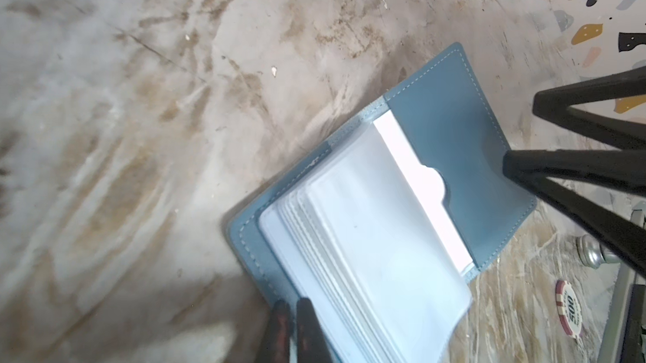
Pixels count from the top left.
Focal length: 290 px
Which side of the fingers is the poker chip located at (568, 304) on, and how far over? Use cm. 22.3 cm to the right
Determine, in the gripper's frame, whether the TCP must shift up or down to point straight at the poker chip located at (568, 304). down
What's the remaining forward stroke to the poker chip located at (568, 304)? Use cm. 9.4 cm
